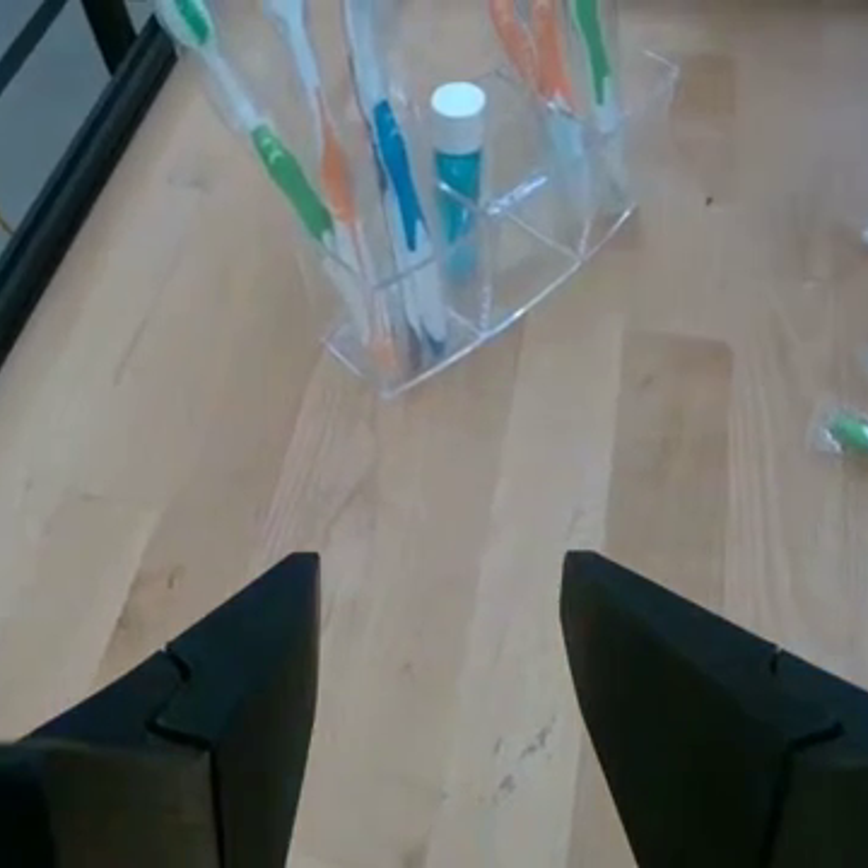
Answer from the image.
Q: Would the hand remain short of the blue-bristled toothbrush near (x=420, y=288) following a 0.14 metres forward move along its axis? Reply YES or NO.
A: YES
